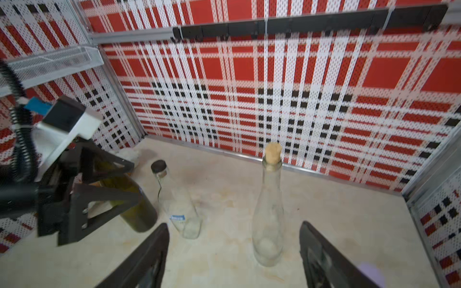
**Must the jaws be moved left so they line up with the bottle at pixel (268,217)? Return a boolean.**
False

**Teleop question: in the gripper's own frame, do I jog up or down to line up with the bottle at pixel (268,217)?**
Down.

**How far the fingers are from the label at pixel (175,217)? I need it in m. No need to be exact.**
Around 0.36 meters.

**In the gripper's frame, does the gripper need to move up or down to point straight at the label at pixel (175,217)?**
Down.

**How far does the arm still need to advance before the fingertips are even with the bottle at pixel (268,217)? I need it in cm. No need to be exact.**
Around 15 centimeters.

